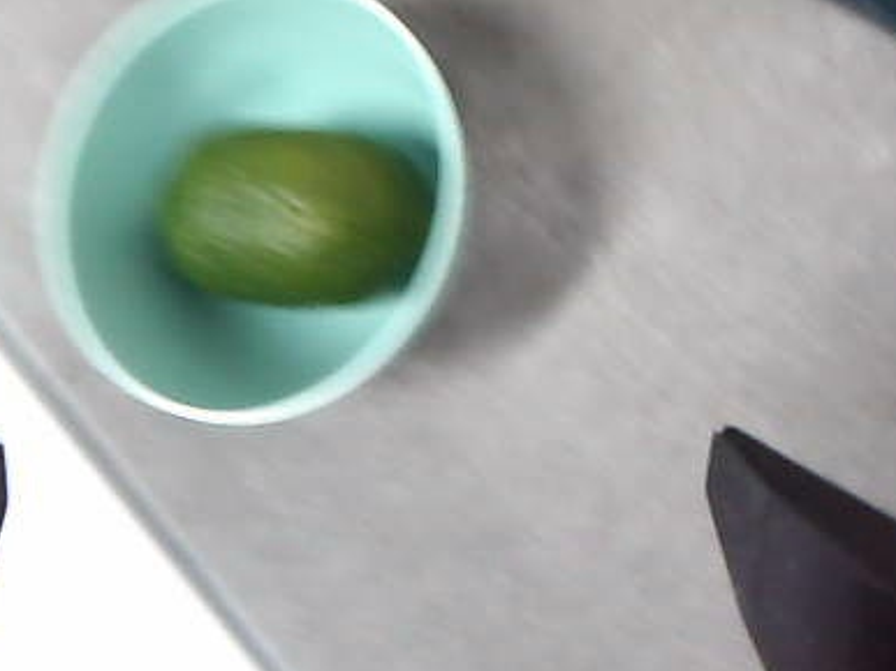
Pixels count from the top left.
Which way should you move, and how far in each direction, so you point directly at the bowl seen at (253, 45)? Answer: Left by 3.0 cm / up by 0.8 cm.
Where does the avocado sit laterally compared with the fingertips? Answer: Left by 2.0 cm.
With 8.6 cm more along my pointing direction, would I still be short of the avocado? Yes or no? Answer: Yes.
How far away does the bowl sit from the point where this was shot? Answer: 30.3 cm.
